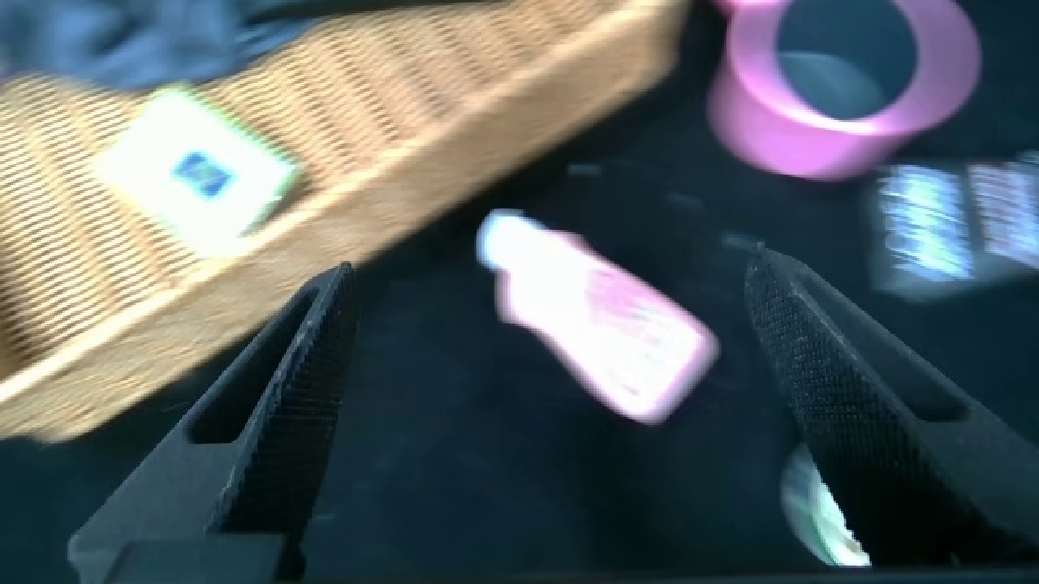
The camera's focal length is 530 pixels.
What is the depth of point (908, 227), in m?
0.26
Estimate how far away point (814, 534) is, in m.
0.22
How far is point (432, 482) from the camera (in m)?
0.25
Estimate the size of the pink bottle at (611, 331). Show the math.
Real span ≈ 13.0 cm
Edges: (481, 231), (689, 391)
Span in the image = sqrt((689 - 481)^2 + (391 - 231)^2) = 262 px
